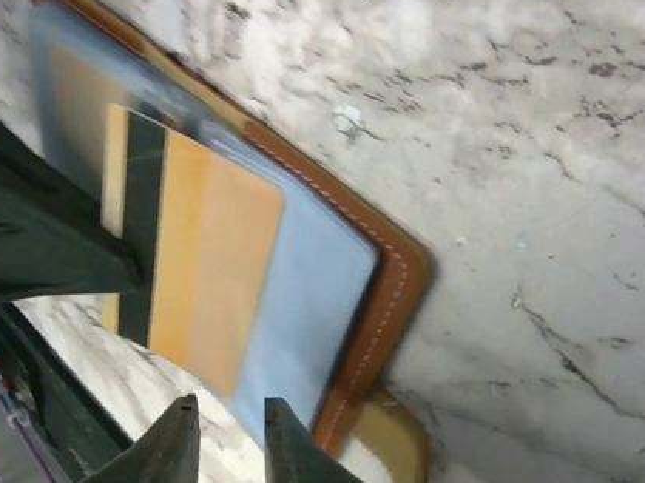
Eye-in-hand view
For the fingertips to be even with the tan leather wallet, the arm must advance 0.7cm.
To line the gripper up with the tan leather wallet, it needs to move 3.6cm right.
